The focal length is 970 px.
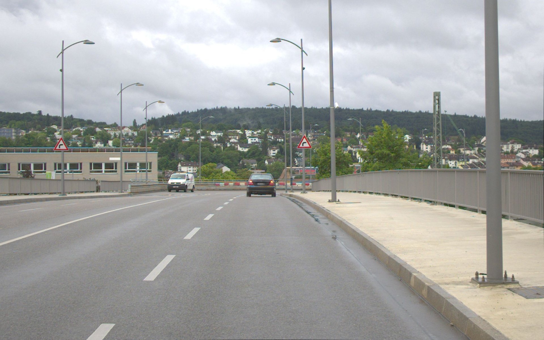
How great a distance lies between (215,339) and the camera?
8432 mm

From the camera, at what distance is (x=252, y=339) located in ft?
27.8

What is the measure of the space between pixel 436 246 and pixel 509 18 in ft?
17.9

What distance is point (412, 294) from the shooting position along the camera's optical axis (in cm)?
1115

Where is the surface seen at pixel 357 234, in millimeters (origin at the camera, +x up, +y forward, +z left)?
(-1304, 18812, -1692)

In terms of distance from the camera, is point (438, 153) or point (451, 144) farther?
point (438, 153)

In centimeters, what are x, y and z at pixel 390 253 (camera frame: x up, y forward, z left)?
(-124, 1389, -172)

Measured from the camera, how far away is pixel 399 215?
72.3ft

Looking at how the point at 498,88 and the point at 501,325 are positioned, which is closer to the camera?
the point at 501,325

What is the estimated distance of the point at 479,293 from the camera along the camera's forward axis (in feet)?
32.7

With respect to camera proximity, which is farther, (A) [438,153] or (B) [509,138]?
(A) [438,153]

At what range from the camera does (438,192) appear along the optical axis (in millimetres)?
27270

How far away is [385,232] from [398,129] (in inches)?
2434

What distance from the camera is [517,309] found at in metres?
9.07

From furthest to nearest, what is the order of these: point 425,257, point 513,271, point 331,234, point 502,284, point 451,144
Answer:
point 451,144 → point 331,234 → point 425,257 → point 513,271 → point 502,284

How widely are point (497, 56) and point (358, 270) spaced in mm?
4532

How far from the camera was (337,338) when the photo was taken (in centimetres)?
854

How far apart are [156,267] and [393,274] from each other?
324cm

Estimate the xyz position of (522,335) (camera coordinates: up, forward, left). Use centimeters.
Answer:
(-136, 783, -203)

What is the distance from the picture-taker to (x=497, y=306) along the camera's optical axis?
364 inches

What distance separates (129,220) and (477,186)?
26.1 ft

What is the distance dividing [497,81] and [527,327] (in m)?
2.76

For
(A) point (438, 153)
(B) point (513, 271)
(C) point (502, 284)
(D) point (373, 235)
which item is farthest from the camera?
(A) point (438, 153)
